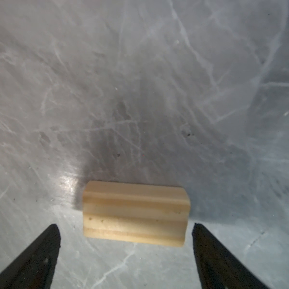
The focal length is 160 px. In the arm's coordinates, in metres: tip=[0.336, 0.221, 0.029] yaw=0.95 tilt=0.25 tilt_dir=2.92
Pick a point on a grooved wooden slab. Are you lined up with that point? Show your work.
Grooved wooden slab: at (134, 212)
Spot straight below the gripper: (124, 231)
Offset right in the image ≈ 0.006 m
Offset up in the image ≈ 0.013 m
Image right, in the arm's axes = (cos(yaw), sin(yaw)) = (cos(0.95), sin(0.95)) = (0.582, 0.813)
Image up, in the arm's axes = (-sin(yaw), cos(yaw)) = (-0.813, 0.582)
Move = offset right × image right + offset up × image up = 0.006 × (0.582, 0.813) + 0.013 × (-0.813, 0.582) = (-0.007, 0.012) m
New position = tip + move = (0.336, 0.221) + (-0.007, 0.012) = (0.329, 0.233) m
Length of the move = √((-0.007)² + 0.012²) = 0.014 m
Lined up (within 0.02 m)? 0.014 < 0.02, so yes
